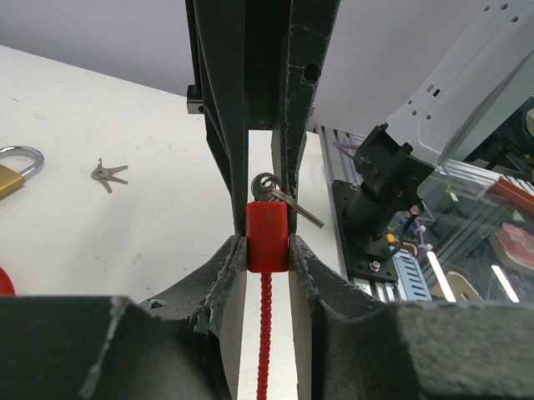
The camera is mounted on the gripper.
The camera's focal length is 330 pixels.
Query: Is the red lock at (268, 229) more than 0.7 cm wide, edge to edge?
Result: yes
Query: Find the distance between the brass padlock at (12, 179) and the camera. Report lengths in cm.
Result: It's 35.4 cm away.
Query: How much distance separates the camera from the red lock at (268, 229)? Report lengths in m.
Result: The camera is 0.142 m from the red lock at (268, 229).
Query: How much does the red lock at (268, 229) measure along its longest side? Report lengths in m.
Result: 0.030 m, roughly.
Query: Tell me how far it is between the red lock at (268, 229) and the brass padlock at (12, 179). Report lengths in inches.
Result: That's roughly 13.9 in.
